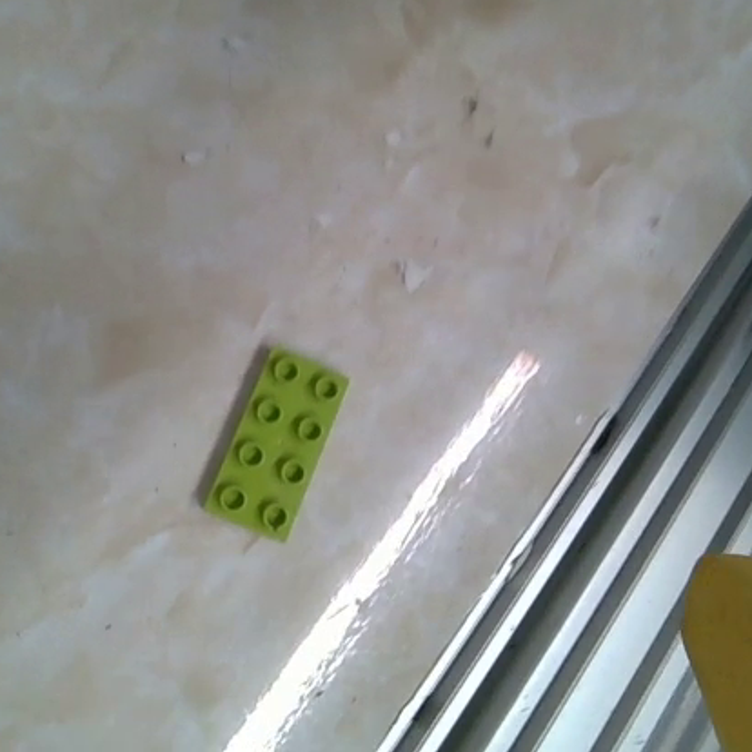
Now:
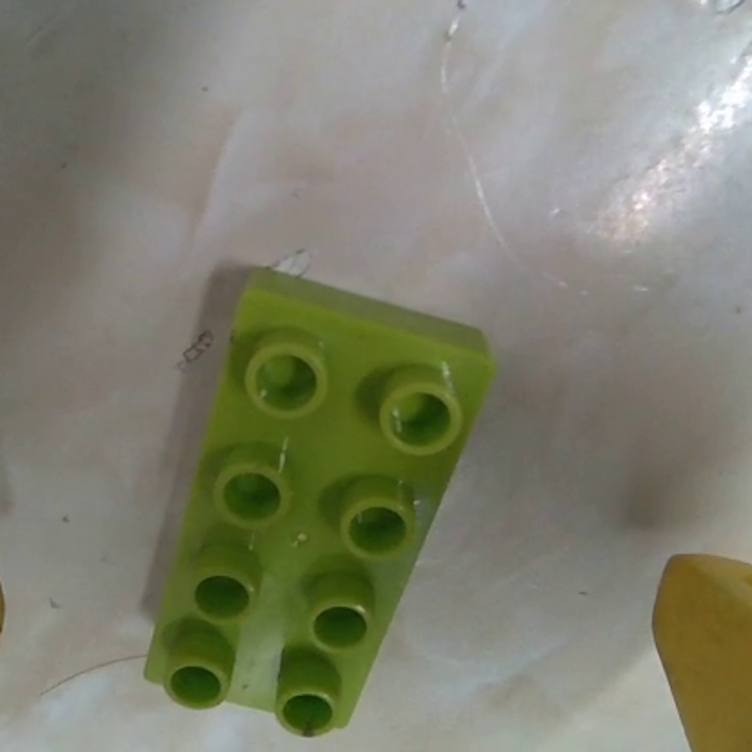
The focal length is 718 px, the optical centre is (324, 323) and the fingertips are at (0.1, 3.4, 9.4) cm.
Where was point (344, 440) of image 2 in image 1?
[301, 397]
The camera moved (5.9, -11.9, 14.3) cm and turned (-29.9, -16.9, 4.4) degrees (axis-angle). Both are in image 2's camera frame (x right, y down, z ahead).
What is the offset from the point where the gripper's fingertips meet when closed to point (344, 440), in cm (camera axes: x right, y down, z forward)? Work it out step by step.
Match in image 1: (301, 397)
Lens distortion: small
Without the rotation = (301, 397) rotated by (29.9, 16.9, -4.4) degrees = (521, -12)
Parallax in y = -12 - 440 = -452 px
Pixels from centre = -12 - 323 = -335 px
Depth = (focal length * move down - pixels from centre * move ahead) / parallax = (718 * (-11.9) - (-335) * 14.3) / (-452) = (-8544.2 - (-4790.5)) / (-452) = -3753.7 / (-452) = 8.3 cm
Right of the camera = (x - centre x) * depth / focal length = (344 - 324) * 8.3 / 718 = 0.2 cm
Down from the camera = (y - centre y) * depth / focal length = (440 - 323) * 8.3 / 718 = 1.4 cm
Offset = (right, down, depth) - fingertips = (0.2, 1.4, 8.3) - (0.1, 3.4, 9.4) = (0.1, -2.0, -1.1) cm
Is that point where the fingertips would close? no
